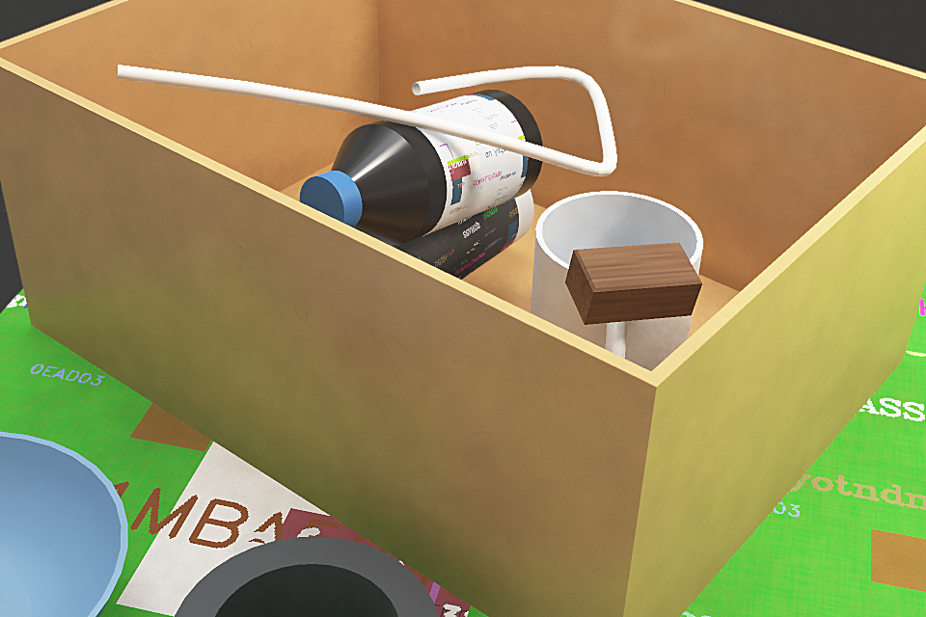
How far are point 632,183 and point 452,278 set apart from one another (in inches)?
12.88

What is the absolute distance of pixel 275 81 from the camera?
0.826m

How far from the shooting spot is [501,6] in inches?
31.83

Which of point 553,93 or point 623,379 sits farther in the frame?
point 553,93

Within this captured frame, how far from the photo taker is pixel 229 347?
62.5 centimetres

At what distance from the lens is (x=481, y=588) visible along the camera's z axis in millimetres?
581

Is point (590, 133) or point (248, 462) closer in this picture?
point (248, 462)

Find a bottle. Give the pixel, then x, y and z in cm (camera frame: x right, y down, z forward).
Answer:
[426, 170], at (-1.8, -6.9, 65.2)

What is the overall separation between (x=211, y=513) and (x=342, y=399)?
105 mm

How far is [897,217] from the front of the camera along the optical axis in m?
0.616

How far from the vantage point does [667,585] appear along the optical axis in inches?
21.90

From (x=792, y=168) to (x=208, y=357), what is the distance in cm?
33.6

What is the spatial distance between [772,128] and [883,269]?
12.6 cm

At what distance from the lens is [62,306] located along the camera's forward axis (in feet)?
2.351

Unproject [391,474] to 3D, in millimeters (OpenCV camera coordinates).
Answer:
(-32, 74, 586)

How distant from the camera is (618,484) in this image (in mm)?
491

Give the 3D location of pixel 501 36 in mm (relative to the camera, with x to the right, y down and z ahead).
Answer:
(24, -171, 820)

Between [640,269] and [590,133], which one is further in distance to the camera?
[590,133]
